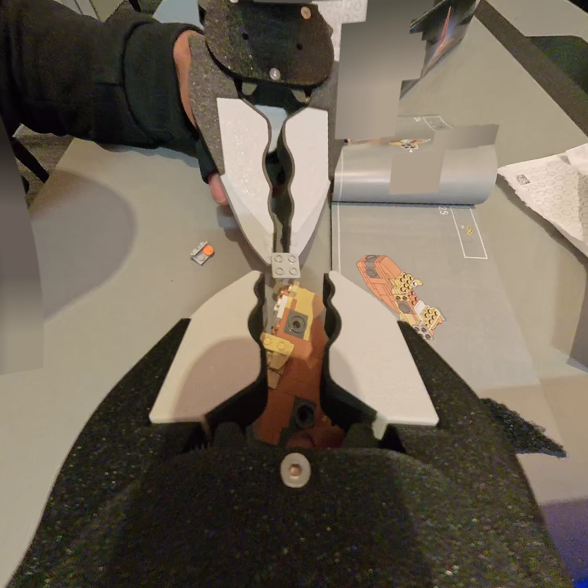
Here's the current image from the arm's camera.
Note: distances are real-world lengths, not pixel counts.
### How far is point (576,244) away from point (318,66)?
approx. 0.235 metres

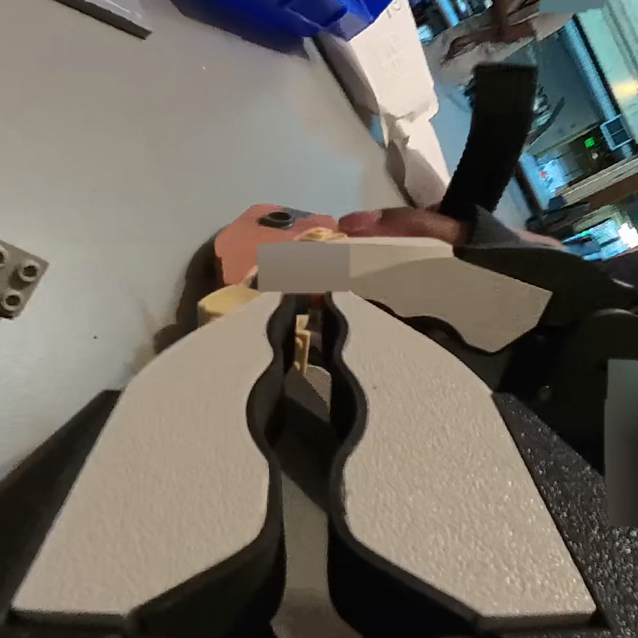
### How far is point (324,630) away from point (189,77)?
approx. 0.239 metres

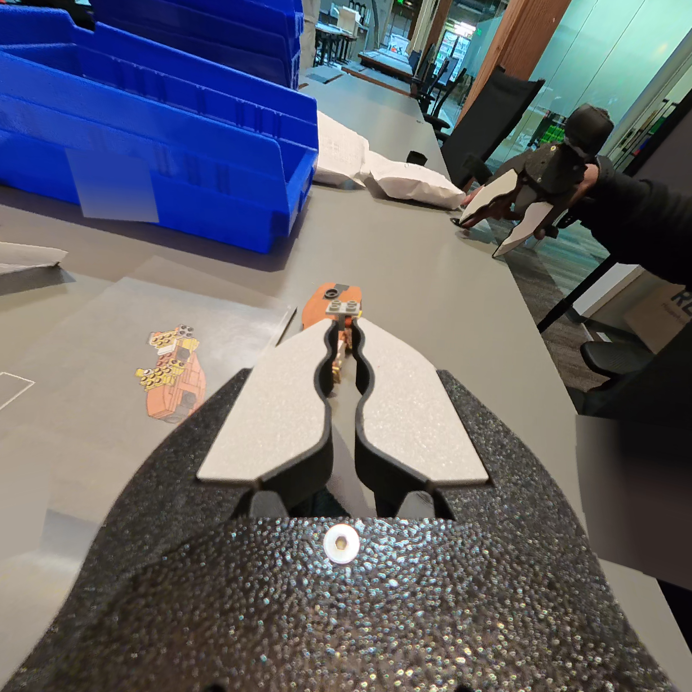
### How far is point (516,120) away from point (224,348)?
approx. 0.906 metres

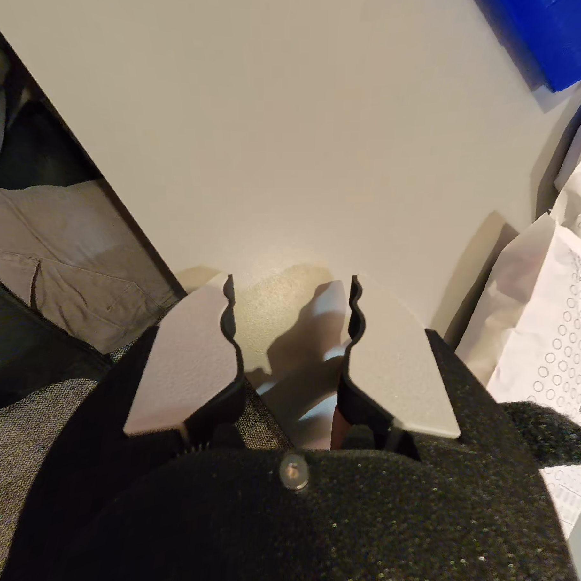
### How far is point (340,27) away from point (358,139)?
approx. 0.075 metres

